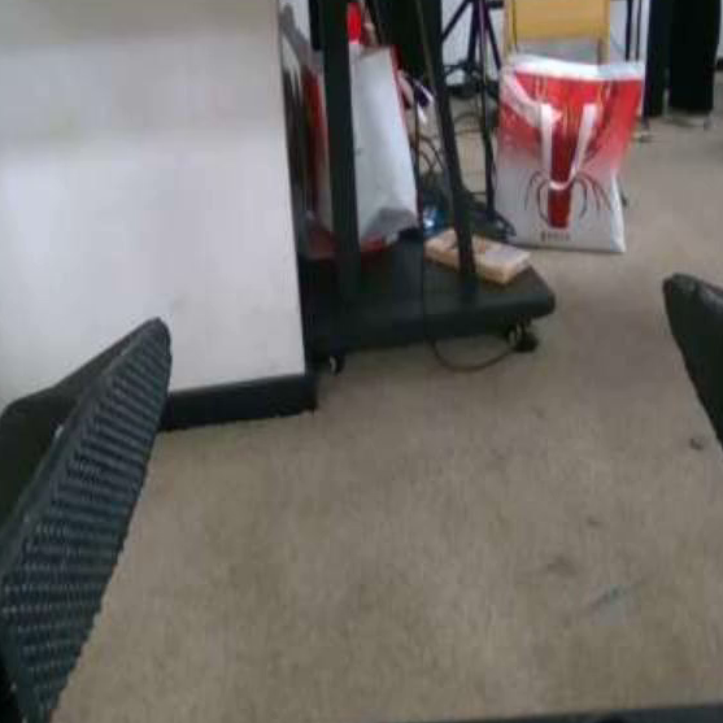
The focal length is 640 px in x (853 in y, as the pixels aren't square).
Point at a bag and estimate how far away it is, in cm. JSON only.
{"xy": [566, 114], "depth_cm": 133.9}
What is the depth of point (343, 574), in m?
0.726
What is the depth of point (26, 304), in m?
0.877
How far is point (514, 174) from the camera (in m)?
1.411
